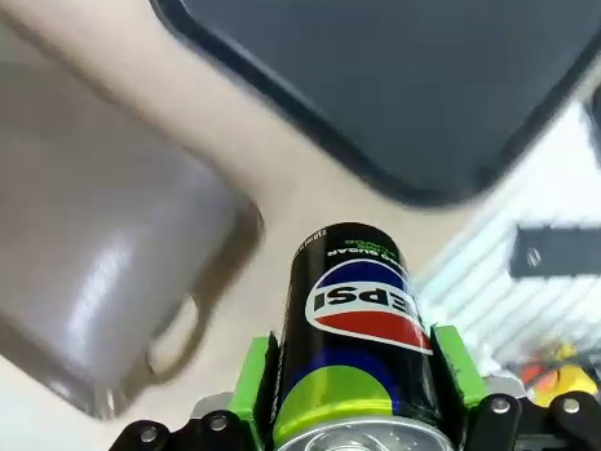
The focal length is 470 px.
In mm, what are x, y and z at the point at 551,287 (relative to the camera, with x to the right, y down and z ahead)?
(299, 76, 504)

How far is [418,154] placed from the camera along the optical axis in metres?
0.295

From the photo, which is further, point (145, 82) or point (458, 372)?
point (145, 82)

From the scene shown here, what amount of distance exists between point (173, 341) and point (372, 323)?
27.6 centimetres

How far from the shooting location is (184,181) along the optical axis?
309mm

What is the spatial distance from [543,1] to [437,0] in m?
0.071

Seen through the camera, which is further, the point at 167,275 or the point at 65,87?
the point at 167,275

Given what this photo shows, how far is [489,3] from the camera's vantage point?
248 millimetres

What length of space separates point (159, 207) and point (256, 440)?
240 mm

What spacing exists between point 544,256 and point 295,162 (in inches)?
13.32

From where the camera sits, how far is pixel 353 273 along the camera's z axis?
0.158m

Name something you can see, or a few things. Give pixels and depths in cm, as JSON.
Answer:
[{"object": "black Pepsi can", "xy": [353, 384], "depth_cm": 11.0}]

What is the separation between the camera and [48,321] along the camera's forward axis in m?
0.377

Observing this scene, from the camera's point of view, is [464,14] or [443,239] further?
[443,239]

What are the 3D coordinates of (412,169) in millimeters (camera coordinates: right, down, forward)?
(73, -36, 300)

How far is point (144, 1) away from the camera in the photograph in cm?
26.0

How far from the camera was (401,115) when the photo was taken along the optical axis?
0.933ft

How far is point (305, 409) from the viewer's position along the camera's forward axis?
107 mm
